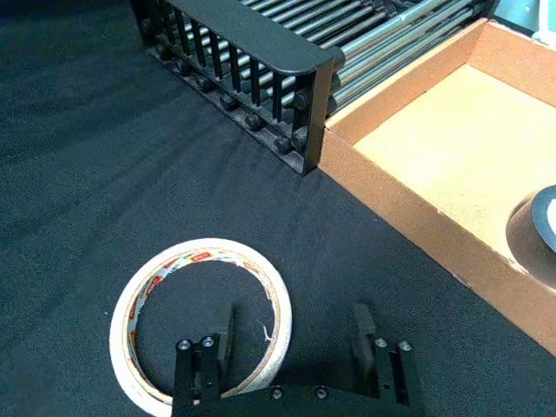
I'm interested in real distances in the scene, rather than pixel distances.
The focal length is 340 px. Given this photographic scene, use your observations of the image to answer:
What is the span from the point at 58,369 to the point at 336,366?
0.459 feet

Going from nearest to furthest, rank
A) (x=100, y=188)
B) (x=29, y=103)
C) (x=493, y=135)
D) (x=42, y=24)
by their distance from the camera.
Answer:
1. (x=100, y=188)
2. (x=493, y=135)
3. (x=29, y=103)
4. (x=42, y=24)

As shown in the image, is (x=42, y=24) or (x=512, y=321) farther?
(x=42, y=24)

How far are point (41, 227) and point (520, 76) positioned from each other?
38.6cm

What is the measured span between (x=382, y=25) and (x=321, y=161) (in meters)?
0.09

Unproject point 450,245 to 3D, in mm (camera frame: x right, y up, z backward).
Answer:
(93, -17, -186)

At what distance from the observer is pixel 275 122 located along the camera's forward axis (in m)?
0.24

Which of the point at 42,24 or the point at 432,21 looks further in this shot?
the point at 42,24

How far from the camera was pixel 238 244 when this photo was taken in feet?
0.65

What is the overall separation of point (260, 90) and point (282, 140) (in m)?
0.06

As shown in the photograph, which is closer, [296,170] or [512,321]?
[512,321]

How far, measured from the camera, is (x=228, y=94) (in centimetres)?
26.9

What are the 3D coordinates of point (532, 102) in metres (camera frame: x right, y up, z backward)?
(0.212, 0.093, -0.283)

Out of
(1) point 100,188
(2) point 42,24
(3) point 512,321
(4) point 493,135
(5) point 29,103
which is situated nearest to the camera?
(3) point 512,321

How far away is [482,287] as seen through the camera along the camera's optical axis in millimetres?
186

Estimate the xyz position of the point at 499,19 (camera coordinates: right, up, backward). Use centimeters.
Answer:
(23.8, 21.0, -36.7)

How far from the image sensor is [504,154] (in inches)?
9.84

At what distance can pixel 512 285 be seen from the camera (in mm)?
168

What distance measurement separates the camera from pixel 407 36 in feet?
0.76

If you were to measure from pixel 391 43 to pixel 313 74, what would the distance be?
0.09 metres

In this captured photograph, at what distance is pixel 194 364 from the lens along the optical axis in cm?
15.0

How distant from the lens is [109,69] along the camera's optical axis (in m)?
0.31

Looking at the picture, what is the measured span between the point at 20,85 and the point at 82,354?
10.21 inches
